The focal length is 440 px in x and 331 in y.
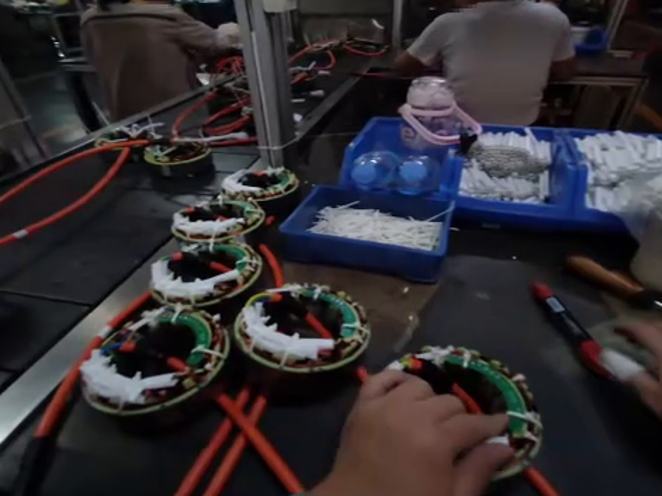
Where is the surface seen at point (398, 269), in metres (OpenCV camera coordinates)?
(0.079, 0.029, 0.533)

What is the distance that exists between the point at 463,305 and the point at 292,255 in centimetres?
21.4

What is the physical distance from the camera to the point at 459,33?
44.75 inches

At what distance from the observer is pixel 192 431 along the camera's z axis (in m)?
0.406

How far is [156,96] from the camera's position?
62.14 inches

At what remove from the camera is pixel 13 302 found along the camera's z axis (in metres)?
0.532

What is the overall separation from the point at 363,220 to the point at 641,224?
0.326 meters

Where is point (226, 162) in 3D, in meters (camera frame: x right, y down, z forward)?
(-0.212, -0.230, 0.864)

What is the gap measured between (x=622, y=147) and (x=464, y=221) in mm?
273

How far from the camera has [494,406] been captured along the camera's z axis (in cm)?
38.6

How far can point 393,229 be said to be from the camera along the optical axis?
1.941 ft

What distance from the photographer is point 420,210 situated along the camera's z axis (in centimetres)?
59.3

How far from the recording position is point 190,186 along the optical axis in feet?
2.610

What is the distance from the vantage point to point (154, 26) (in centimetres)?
139.0

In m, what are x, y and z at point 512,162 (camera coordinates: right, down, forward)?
(0.290, -0.184, 0.683)
